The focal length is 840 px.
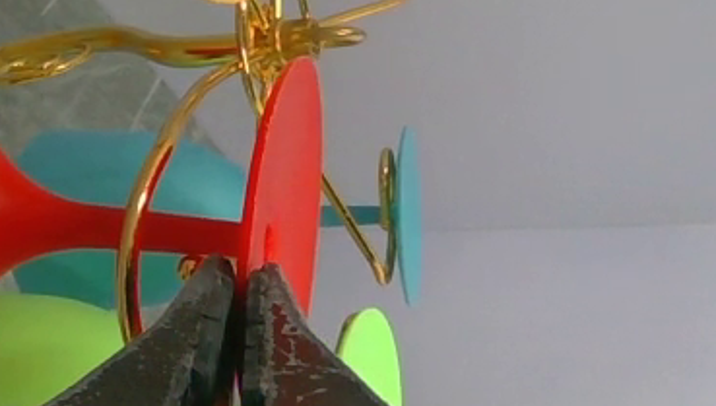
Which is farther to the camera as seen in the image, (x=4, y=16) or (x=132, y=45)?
(x=4, y=16)

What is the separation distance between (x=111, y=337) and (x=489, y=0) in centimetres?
49.3

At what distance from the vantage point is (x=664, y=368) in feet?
3.018

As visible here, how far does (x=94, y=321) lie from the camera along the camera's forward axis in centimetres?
27.6

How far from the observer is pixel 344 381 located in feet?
0.302

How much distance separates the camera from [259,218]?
0.487ft

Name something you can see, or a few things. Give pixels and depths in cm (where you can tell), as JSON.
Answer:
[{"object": "red disc", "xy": [292, 171], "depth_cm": 17.1}, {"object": "curled wire", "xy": [130, 230]}]

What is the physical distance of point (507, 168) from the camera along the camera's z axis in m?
0.910

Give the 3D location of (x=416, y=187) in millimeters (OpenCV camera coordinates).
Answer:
(23, -7, 357)

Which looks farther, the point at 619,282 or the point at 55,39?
the point at 619,282

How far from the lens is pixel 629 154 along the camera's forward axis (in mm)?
861

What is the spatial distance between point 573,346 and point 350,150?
0.329 metres

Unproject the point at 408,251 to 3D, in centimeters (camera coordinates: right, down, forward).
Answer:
(2.0, 2.0, 35.0)

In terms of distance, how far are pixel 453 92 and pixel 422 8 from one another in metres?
0.120

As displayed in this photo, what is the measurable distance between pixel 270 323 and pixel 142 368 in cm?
2.1

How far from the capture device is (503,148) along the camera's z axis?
873mm

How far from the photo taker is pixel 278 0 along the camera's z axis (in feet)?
0.838

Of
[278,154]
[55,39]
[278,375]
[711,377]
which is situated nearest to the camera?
[278,375]
